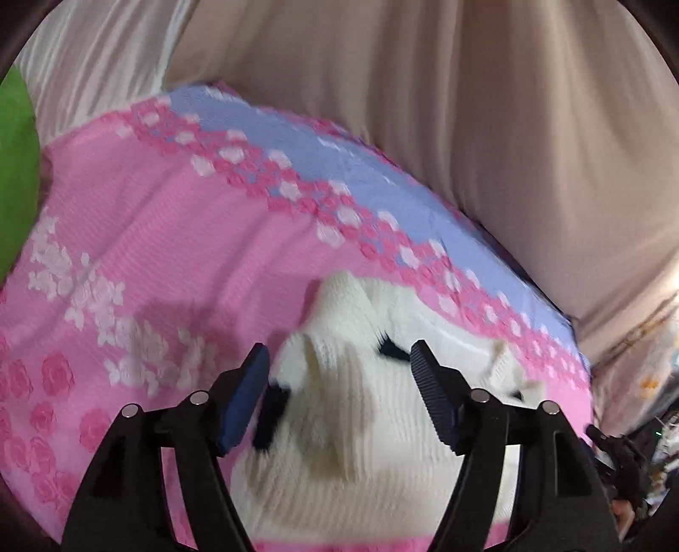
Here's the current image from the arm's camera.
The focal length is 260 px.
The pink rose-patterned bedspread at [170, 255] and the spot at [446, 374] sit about 240 mm from each other.
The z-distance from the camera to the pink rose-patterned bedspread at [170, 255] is 209 mm.
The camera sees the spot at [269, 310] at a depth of 230 mm.
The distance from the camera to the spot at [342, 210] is 362 mm.
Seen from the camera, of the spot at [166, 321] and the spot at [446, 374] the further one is the spot at [166, 321].
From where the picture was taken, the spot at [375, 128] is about 530 mm away.
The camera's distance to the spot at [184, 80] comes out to 358 mm.
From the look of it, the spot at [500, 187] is 459 mm from the camera.
